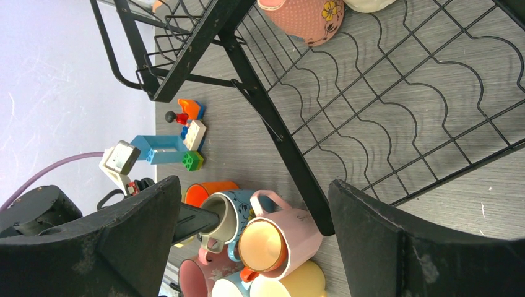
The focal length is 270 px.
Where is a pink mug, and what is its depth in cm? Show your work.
Location: (292, 219)
Edge pixels: (256, 191), (297, 266)
Apparent size = sqrt((297 - 256)^2 + (266 - 191)^2) = 85 px
Physical size ≈ 11.5 cm
Distance from the camera = focal length * physical size / apparent size = 270 * 11.5 / 85 = 36.5 cm
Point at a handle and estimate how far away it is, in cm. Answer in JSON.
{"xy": [269, 193], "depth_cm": 40.4}
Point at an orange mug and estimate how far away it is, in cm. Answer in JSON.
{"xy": [201, 190], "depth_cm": 49.7}
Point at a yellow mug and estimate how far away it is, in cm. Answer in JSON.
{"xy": [303, 283], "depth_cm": 37.6}
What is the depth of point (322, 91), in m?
0.40
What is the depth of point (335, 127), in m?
0.38
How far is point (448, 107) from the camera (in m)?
0.29
